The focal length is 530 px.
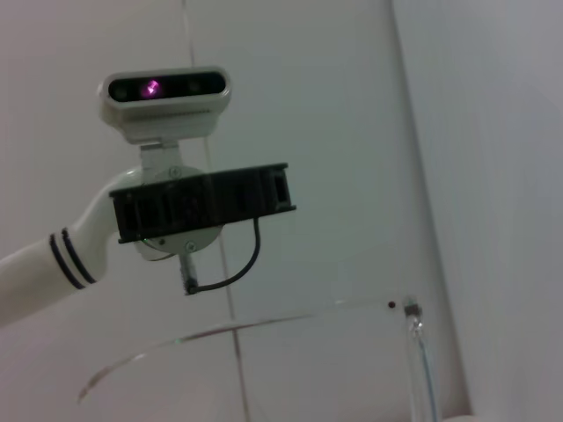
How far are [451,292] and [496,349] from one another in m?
0.13

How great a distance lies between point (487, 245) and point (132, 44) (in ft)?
2.12

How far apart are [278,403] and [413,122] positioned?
546mm

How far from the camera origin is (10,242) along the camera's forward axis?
0.81 meters

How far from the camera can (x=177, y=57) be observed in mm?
890

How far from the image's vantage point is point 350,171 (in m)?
0.95

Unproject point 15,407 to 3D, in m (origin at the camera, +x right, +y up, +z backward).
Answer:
(-0.385, -0.276, -0.759)

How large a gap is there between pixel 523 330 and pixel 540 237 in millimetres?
152

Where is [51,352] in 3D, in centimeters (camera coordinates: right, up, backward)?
(-34.0, -20.2, -77.6)

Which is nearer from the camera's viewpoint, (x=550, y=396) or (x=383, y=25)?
(x=550, y=396)

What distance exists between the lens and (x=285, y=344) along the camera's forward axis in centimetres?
88.1

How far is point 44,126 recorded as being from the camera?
32.87 inches

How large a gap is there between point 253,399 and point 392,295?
29.8cm

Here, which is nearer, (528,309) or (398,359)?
(528,309)

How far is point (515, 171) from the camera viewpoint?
72.3 cm

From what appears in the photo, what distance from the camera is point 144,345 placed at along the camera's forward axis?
807mm

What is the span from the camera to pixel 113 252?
81.2 cm

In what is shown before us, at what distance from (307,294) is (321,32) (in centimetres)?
46.5

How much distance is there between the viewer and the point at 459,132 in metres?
0.84

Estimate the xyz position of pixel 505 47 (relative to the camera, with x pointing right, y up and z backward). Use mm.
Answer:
(285, 217, -704)
